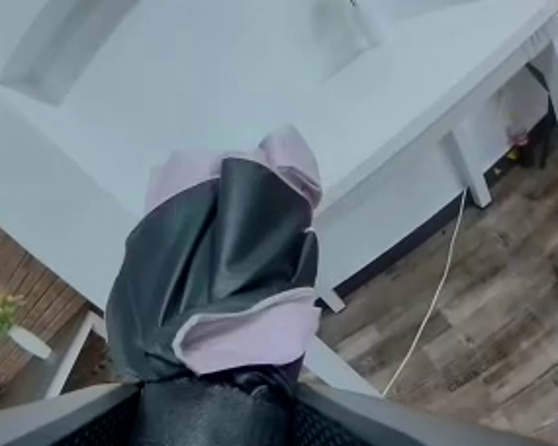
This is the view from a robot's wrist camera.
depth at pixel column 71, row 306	116 centimetres
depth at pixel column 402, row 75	54 centimetres
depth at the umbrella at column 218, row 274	10 centimetres
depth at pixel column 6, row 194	71 centimetres
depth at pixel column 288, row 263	11 centimetres
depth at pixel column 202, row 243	10 centimetres
